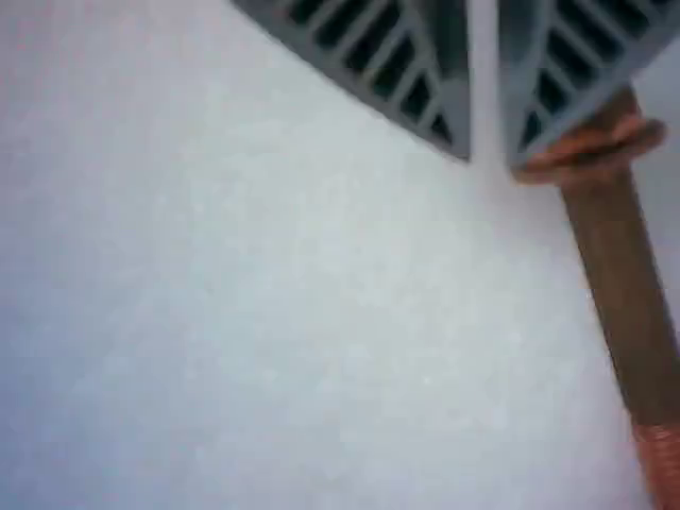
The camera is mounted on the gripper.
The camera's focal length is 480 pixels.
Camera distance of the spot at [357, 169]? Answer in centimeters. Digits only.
16.0
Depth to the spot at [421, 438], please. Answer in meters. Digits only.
0.152
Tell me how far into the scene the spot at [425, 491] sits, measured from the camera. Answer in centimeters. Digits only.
15.0
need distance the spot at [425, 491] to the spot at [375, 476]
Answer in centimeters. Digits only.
1.6
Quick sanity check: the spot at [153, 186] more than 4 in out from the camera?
Yes
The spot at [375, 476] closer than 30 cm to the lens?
Yes
